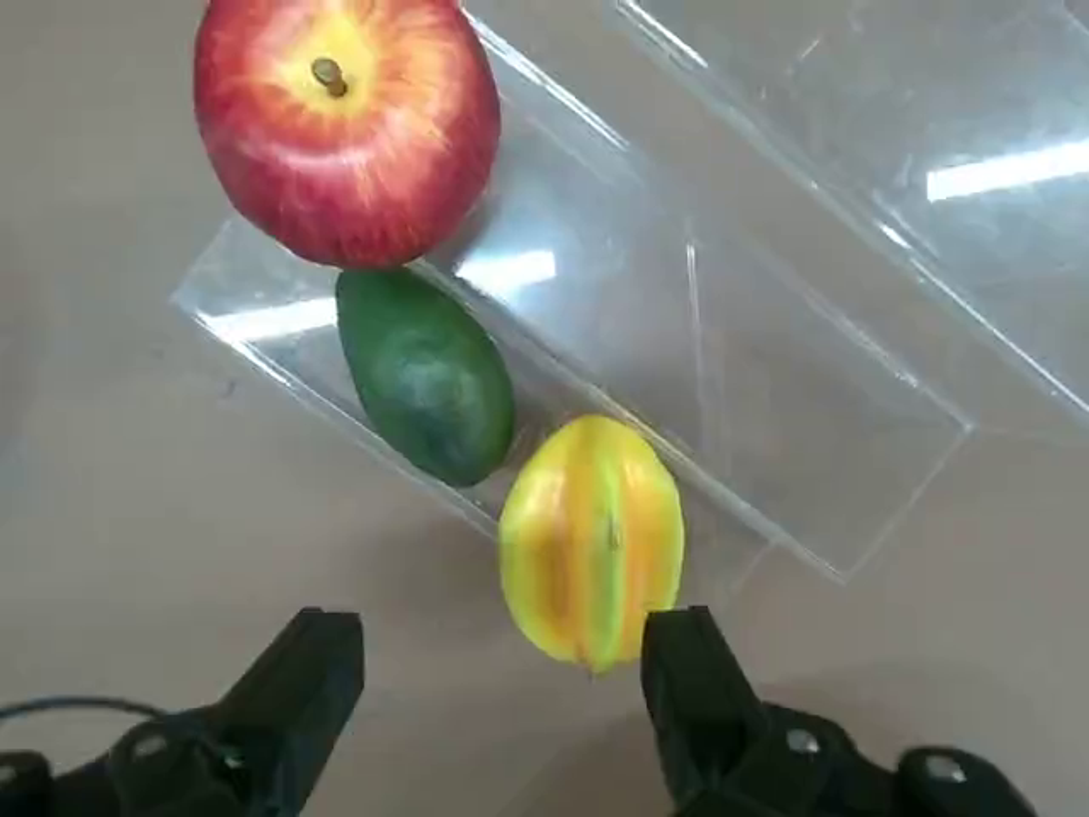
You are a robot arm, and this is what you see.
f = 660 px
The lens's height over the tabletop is 324 mm.
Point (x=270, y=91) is 160 mm above the tabletop.
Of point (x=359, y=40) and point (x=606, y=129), point (x=606, y=129) is lower.
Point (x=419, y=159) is 157 mm above the tabletop.
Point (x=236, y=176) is 154 mm above the tabletop.
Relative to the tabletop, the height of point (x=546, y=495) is 79 mm.
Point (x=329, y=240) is 151 mm above the tabletop.
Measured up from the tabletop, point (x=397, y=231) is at 150 mm.
